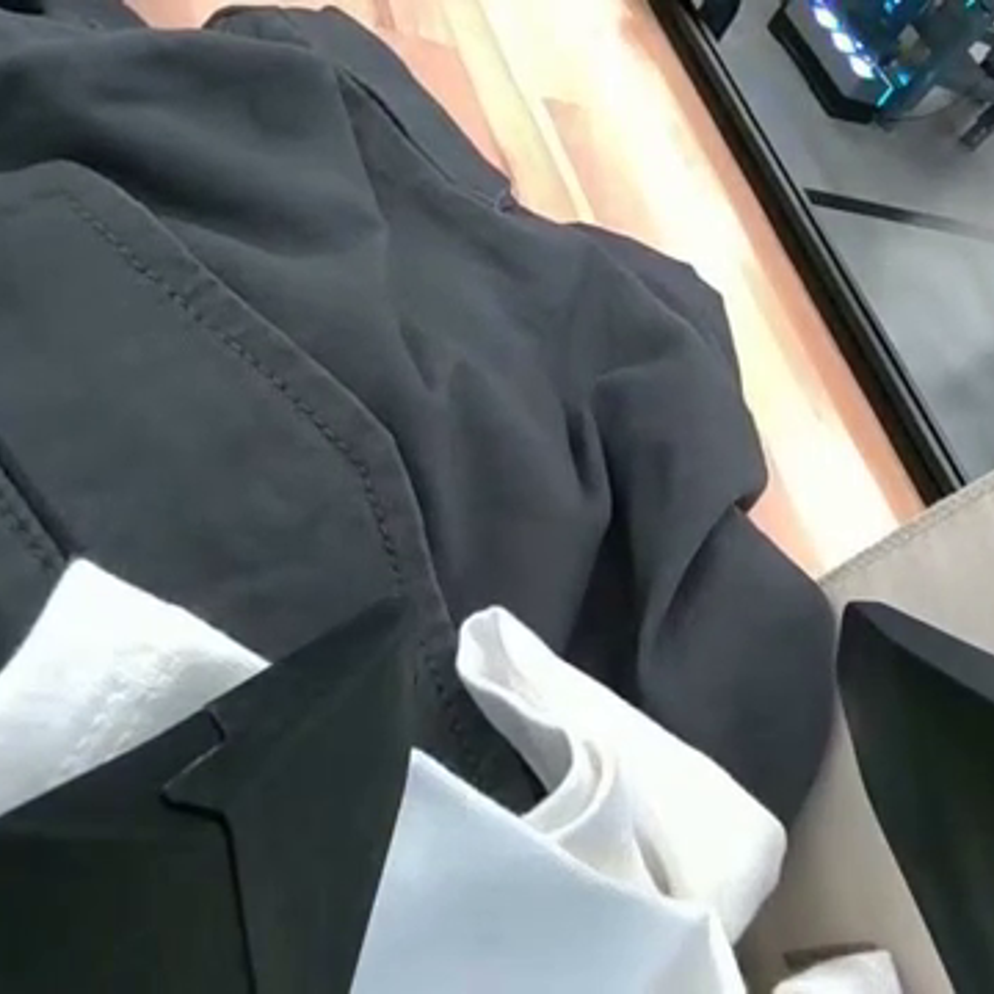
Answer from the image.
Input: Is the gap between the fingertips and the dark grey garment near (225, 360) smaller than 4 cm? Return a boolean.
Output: false
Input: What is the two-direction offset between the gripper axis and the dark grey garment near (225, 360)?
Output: 6.7 cm left, 2.4 cm up
